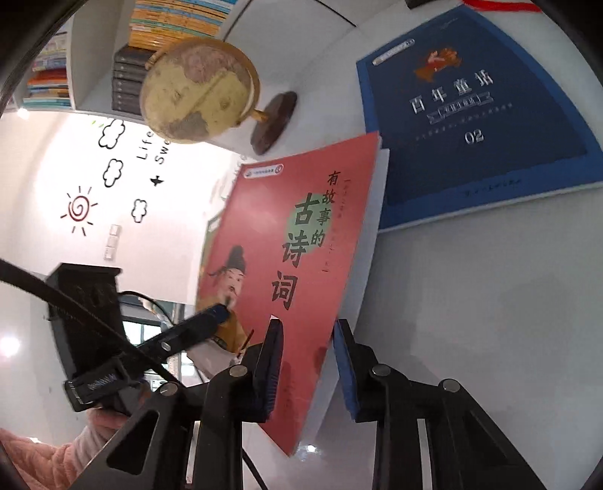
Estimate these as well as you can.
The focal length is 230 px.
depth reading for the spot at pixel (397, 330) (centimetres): 12.0
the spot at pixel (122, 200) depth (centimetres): 116.4
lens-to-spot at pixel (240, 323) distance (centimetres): 17.6
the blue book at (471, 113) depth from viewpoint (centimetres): 8.8
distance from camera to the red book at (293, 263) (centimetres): 15.2
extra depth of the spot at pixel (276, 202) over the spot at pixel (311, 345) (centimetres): 4.8
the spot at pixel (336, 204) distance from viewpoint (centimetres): 13.9
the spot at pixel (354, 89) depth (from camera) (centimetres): 19.2
